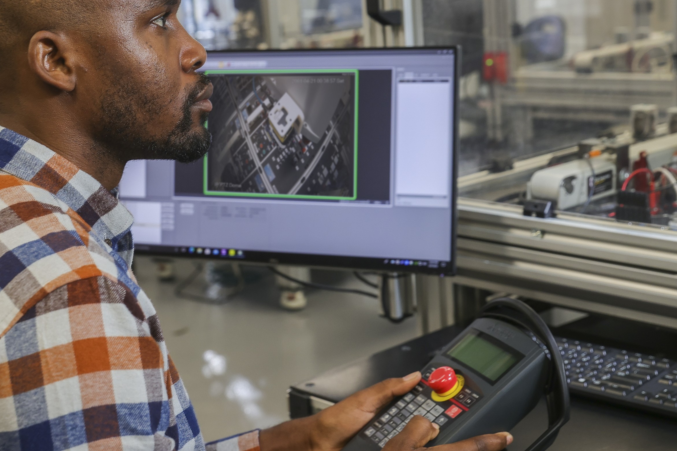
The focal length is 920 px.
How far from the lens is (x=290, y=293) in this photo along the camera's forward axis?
3.37 meters

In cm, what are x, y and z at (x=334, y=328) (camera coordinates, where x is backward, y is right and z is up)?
(-319, -2, -36)

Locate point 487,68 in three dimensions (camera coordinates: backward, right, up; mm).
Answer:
(-1985, 324, 341)

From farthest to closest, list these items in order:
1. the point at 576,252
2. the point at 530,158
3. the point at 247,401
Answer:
1. the point at 247,401
2. the point at 530,158
3. the point at 576,252

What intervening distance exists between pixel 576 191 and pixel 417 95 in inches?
11.6

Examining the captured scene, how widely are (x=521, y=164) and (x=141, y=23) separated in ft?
2.91

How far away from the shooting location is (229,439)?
3.88ft

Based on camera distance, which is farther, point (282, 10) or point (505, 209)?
point (282, 10)

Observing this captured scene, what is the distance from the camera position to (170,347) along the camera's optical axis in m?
3.07

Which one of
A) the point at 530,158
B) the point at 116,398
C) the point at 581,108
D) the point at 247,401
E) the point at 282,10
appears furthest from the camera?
the point at 282,10

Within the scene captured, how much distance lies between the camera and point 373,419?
1.08 metres

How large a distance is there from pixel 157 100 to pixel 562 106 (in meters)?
1.44

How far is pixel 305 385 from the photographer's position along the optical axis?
52.9 inches

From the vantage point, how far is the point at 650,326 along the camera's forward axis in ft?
4.89

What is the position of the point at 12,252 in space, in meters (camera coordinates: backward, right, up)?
(-0.73, -0.26, -0.02)

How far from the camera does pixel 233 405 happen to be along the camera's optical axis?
8.68ft

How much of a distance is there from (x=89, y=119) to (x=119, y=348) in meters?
0.25

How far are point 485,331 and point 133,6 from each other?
559mm

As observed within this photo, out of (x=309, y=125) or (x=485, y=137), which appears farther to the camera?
(x=485, y=137)

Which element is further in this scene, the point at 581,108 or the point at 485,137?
the point at 581,108

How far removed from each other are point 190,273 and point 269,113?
2.49 meters

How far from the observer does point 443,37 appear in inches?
66.1

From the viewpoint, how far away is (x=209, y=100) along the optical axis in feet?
3.36
